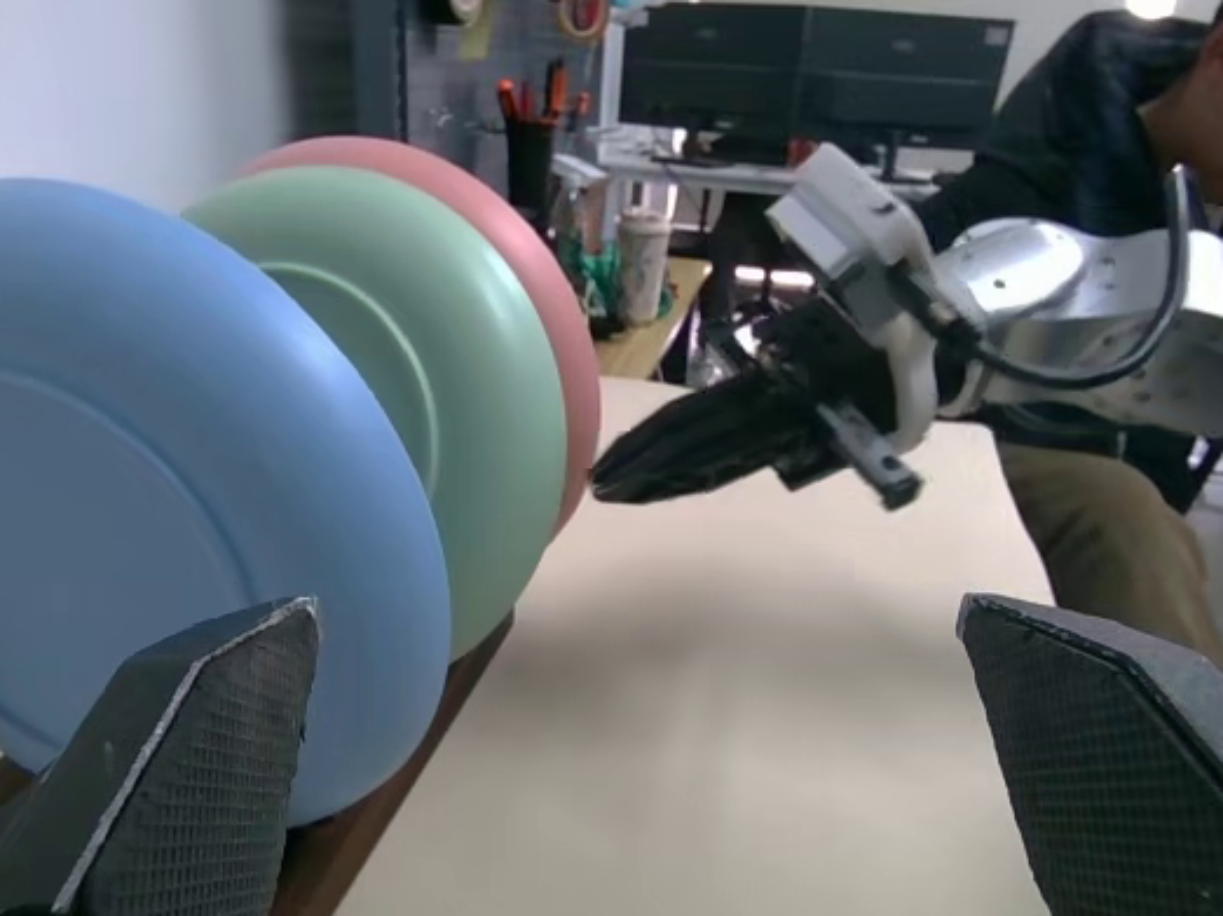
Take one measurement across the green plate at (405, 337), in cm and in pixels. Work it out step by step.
True size ≈ 14.9 cm
Opposite edges: (303, 169), (540, 557)
Apparent size = √((540 − 303)² + (557 − 169)²) = 455 px
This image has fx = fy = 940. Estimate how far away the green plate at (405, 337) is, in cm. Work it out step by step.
Distance = focal length × true size / apparent size = 940 × 14.9 / 455 = 30.8 cm
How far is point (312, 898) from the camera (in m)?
0.259
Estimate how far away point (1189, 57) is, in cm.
92.1
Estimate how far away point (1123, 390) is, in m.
0.361
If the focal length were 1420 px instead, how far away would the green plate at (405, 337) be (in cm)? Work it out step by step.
Distance = focal length × true size / apparent size = 1420 × 14.9 / 455 = 46.5 cm
